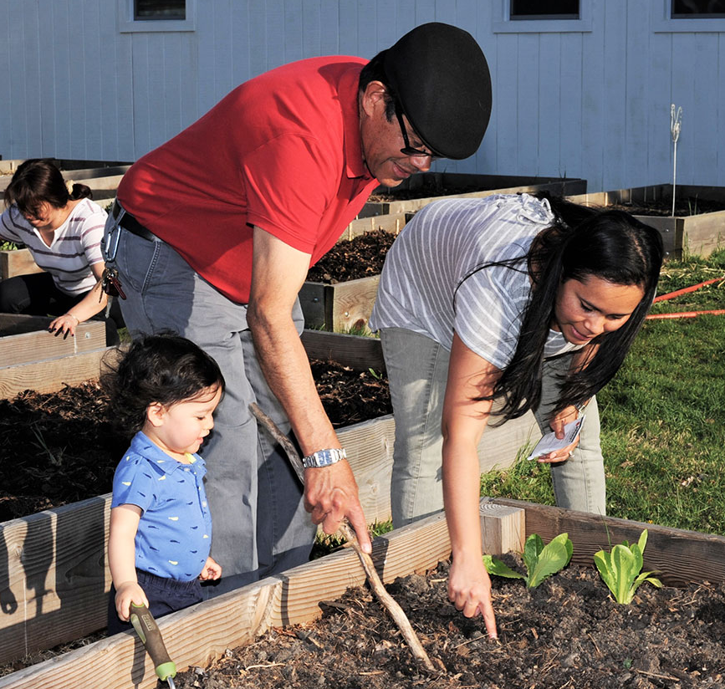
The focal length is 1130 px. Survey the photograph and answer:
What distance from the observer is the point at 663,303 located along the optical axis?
687 cm

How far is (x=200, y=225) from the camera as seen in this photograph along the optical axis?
285cm

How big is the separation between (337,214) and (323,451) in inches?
25.5

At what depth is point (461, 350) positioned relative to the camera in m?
2.42

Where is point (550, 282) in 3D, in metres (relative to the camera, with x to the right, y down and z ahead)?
(0.40, -0.13, 2.40)

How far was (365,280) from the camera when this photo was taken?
6.12 meters

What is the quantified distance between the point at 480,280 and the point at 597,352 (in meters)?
0.46

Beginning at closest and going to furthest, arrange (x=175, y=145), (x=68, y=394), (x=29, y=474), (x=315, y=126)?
(x=315, y=126)
(x=175, y=145)
(x=29, y=474)
(x=68, y=394)

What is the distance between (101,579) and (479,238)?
1469 mm

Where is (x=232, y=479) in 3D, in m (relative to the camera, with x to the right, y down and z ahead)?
(-0.35, 0.36, 3.03)

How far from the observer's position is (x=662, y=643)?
2643 mm

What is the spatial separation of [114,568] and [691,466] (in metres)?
2.51

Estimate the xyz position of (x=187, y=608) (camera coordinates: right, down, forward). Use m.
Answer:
(-0.38, 0.58, 2.47)

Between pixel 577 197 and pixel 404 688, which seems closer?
pixel 404 688

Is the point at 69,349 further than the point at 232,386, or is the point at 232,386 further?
the point at 69,349

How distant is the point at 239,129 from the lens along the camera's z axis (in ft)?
8.50

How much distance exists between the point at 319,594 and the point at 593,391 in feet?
2.79

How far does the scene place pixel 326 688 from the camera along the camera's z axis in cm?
244

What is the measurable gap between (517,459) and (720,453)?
0.80m

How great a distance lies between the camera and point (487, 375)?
2412mm

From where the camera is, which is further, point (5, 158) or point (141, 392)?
point (5, 158)

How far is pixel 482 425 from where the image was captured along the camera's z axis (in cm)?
246

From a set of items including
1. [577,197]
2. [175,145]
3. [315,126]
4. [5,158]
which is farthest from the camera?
[5,158]
